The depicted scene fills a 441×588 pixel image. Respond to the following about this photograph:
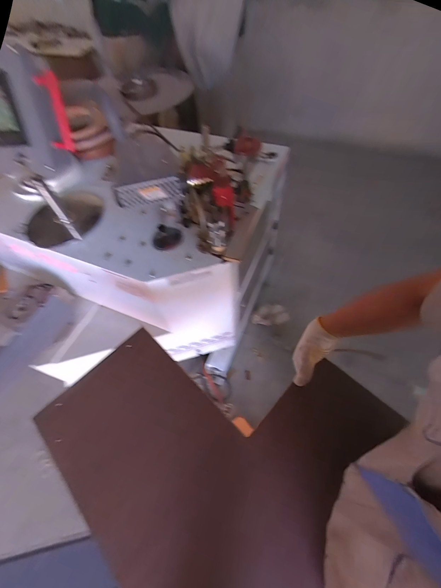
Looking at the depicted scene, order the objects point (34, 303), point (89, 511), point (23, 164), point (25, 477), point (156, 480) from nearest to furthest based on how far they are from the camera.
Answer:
point (89, 511) < point (156, 480) < point (23, 164) < point (34, 303) < point (25, 477)

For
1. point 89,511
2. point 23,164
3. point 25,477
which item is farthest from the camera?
point 25,477

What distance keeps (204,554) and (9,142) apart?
104.8 cm

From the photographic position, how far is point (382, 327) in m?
0.518

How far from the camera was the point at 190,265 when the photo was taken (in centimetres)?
82.3

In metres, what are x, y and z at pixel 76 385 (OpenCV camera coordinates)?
(-0.347, 0.220, 0.607)

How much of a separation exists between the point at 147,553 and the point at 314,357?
488 millimetres

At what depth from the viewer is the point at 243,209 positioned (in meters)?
0.997

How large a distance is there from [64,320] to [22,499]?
1.052 meters

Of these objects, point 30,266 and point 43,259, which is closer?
point 43,259

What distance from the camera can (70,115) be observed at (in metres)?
1.392

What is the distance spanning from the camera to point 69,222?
1.006 m

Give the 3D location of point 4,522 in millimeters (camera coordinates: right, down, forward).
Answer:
(-1092, 1159, 1277)

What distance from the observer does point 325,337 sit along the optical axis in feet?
1.879

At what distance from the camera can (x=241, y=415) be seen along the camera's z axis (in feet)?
4.480

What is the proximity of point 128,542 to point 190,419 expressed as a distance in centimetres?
23.6

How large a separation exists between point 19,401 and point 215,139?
6.342 ft

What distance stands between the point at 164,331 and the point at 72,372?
464mm

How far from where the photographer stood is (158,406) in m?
0.621

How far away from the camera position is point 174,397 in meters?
0.634

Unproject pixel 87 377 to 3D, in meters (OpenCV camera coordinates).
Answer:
(-0.325, 0.205, 0.617)

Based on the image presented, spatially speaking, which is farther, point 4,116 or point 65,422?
point 4,116
